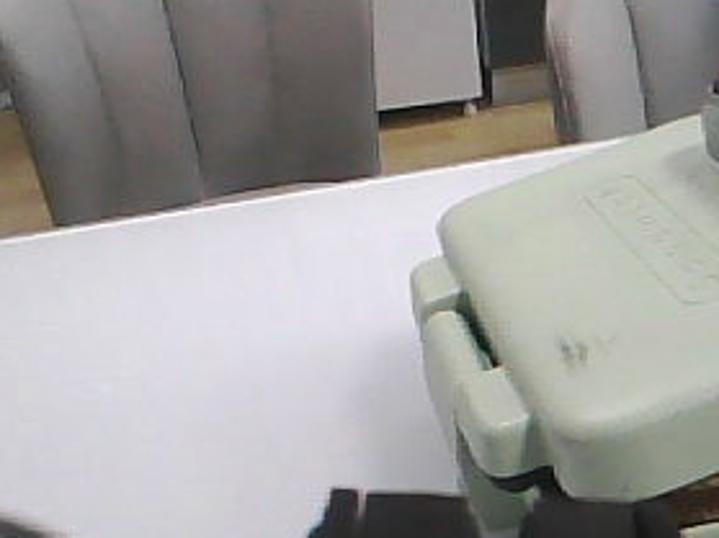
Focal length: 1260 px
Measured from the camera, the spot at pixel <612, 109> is 54.6 in away.
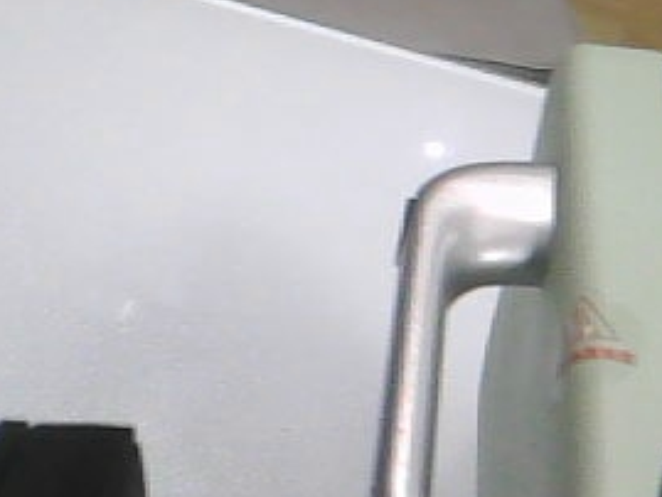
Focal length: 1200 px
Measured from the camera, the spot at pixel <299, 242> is 24.0 in away.
